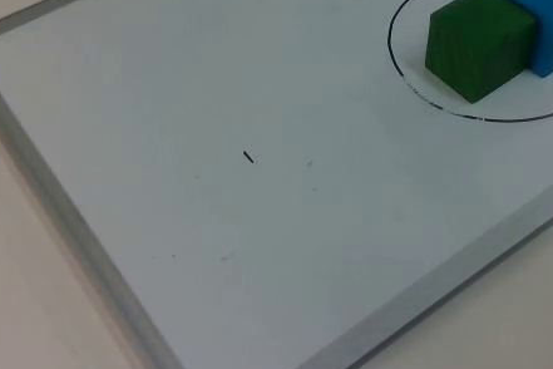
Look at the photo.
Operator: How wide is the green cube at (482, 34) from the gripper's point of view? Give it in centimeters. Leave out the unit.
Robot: 7.2
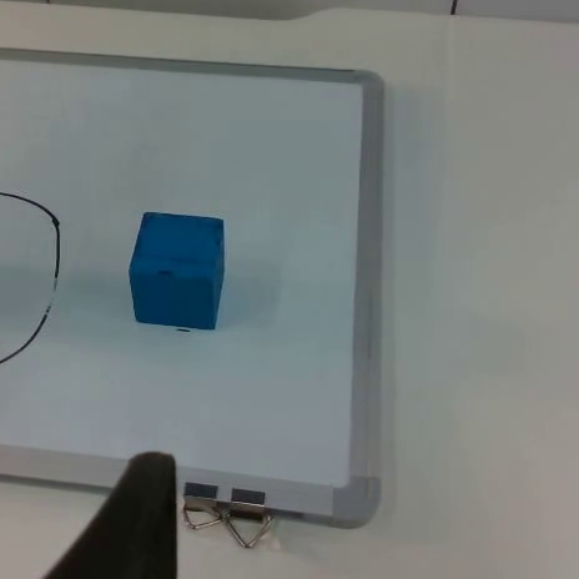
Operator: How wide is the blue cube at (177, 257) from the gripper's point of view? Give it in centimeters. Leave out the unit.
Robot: 5.4
